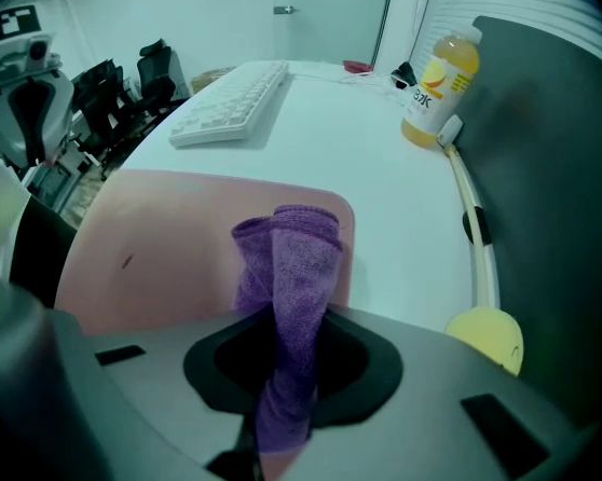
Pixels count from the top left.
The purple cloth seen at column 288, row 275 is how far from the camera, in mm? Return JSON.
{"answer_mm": 92}
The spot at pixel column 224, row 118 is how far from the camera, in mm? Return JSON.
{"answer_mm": 167}
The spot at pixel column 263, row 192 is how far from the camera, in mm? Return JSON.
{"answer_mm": 163}
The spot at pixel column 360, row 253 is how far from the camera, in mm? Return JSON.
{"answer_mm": 144}
